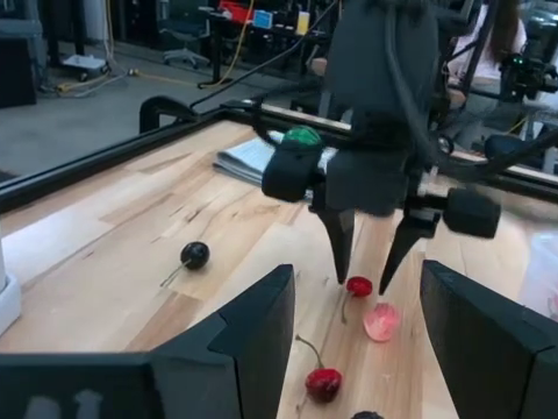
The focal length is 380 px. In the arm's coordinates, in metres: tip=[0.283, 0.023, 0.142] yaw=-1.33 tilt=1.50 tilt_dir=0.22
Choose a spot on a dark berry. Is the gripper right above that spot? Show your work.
Dark berry: at (195, 255)
Spot straight below the gripper: below the picture
Offset right in the picture ≈ -0.095 m
Offset up in the picture ≈ 0.190 m
Picture right, in the arm's axes = (cos(yaw), sin(yaw)) = (cos(-1.33), sin(-1.33)) = (0.238, -0.971)
Picture up, in the arm's axes = (-sin(yaw), cos(yaw)) = (0.971, 0.238)
Move = offset right · picture right + offset up · picture up = -0.095 · (0.238, -0.971) + 0.190 · (0.971, 0.238) = (0.162, 0.137) m
New position = tip + move = (0.283, 0.023) + (0.162, 0.137) = (0.445, 0.160) m
Length of the move = √(0.162² + 0.137²) = 0.212 m
Lined up (within 0.02 m)? 0.212 ≥ 0.02, so no
